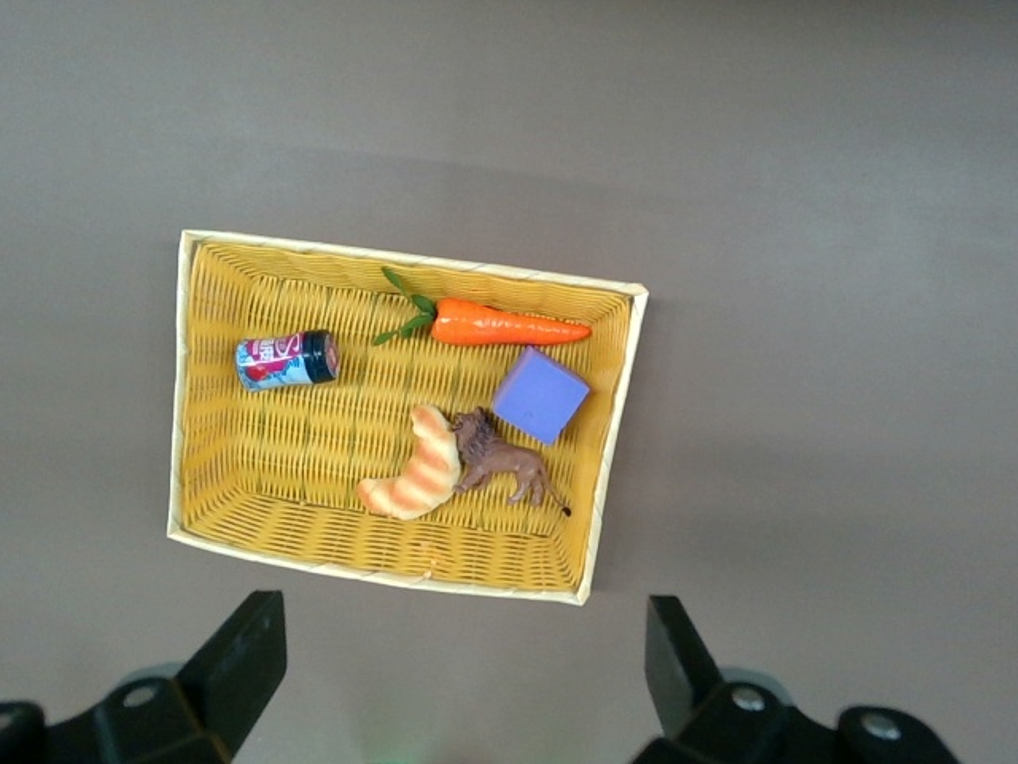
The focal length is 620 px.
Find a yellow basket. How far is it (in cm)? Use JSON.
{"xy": [271, 462], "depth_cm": 60.3}
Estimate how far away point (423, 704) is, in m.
0.644
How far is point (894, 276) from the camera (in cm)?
56.5
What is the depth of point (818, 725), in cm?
10.6
